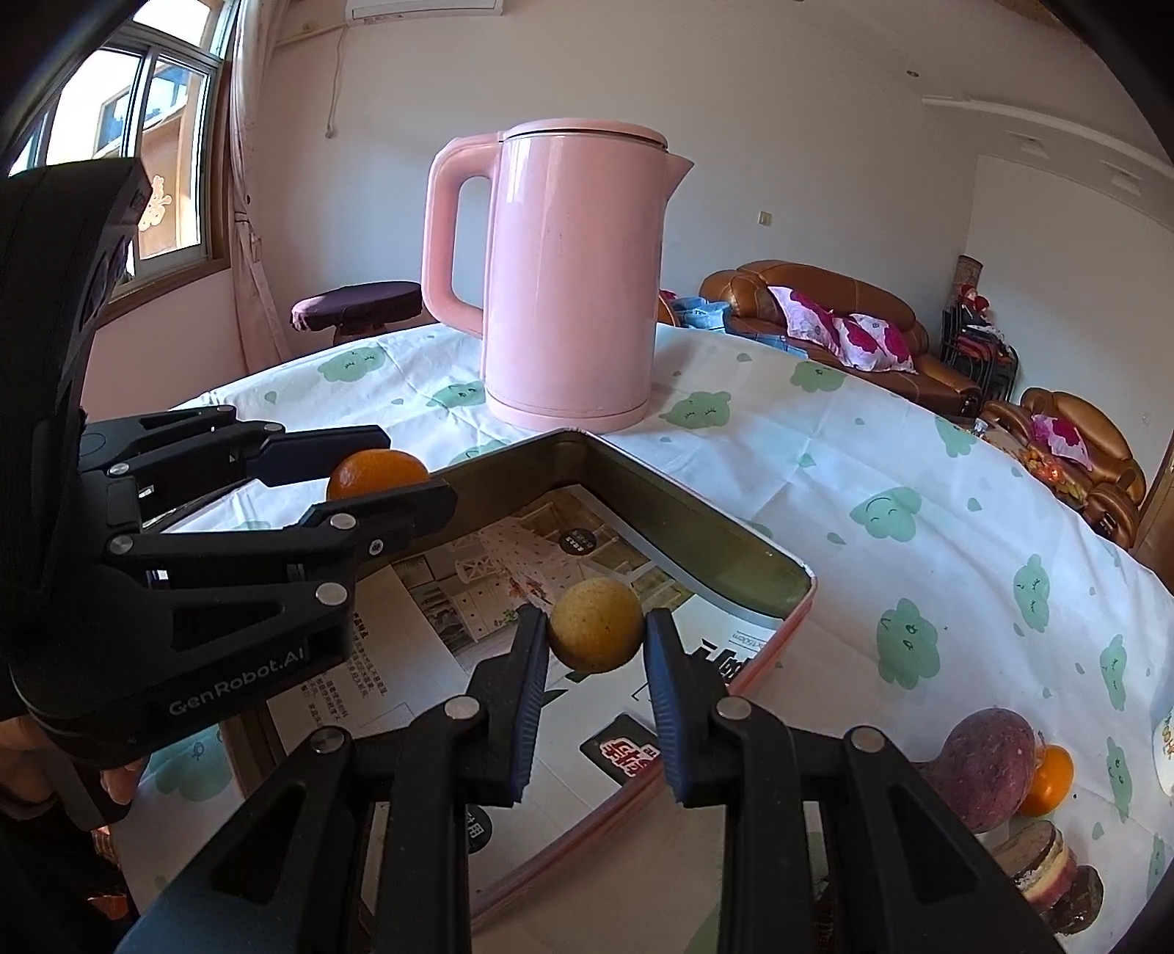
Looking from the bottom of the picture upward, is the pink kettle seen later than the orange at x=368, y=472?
yes
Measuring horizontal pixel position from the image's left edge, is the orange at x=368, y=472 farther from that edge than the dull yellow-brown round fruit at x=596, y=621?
no
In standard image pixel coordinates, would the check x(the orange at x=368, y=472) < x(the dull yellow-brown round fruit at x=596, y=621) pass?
yes
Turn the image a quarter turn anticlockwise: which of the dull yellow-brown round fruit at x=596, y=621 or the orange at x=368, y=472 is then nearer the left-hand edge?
the orange
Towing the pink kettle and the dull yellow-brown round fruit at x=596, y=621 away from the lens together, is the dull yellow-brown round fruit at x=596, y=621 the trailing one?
yes
